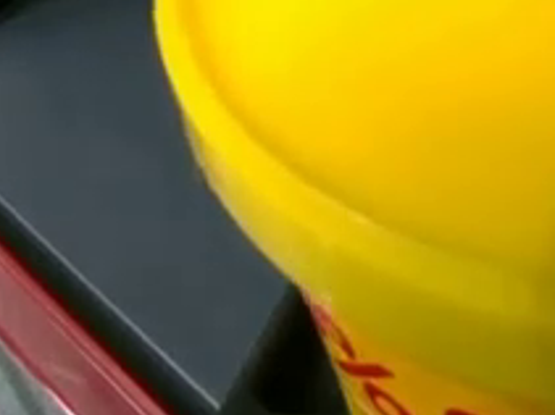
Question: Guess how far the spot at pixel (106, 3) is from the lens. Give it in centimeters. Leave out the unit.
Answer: 38.5

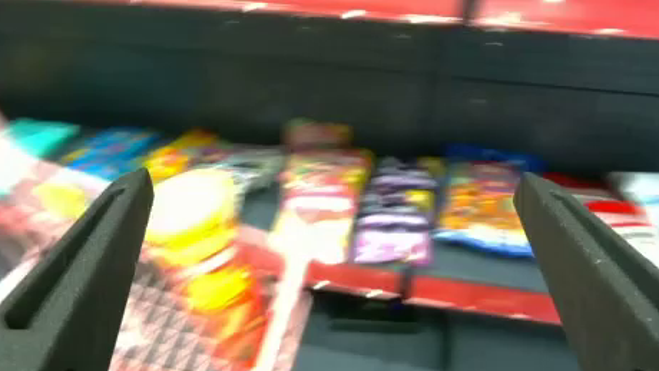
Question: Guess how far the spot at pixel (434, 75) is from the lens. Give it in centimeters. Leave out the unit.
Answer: 80.8

